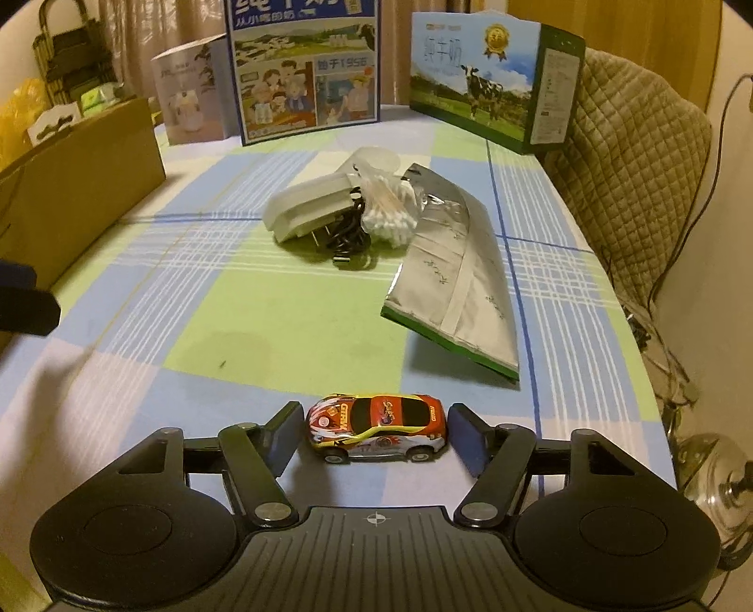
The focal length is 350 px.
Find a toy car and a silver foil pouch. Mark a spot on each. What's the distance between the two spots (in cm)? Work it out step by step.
Toy car: at (377, 436), depth ~ 12.9 cm
Silver foil pouch: at (457, 292), depth ~ 18.1 cm
Gap in the image plane ~ 7.3 cm
Depth gap = 18.1 - 12.9 = 5.2 cm
Distance = sqrt(gap in the image plane**2 + depth gap**2) = sqrt(7.3**2 + 5.2**2) = 9.0 cm
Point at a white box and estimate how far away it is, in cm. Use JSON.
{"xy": [306, 207], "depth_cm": 23.5}
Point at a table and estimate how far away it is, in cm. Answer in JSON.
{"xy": [188, 292], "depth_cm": 24.0}
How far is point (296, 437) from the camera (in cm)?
12.2
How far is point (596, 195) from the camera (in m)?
0.575
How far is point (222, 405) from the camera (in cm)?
17.7
